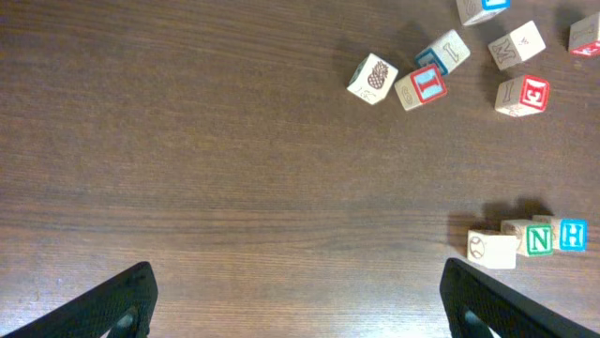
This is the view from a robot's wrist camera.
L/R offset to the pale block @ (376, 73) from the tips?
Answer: Right: 0.068m.
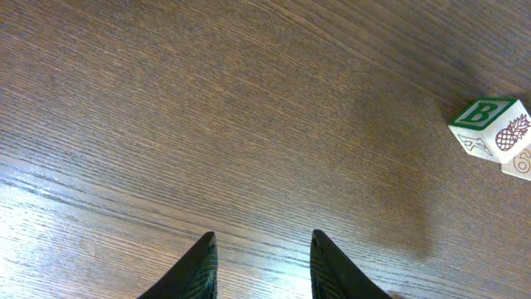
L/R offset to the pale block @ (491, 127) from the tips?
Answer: Right: 0.143m.
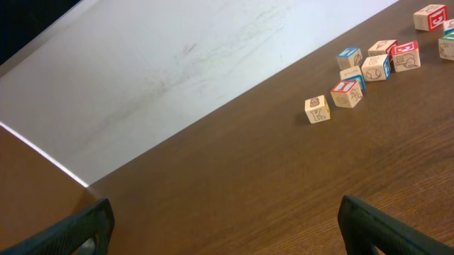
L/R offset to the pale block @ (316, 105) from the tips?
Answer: Right: 0.137m.
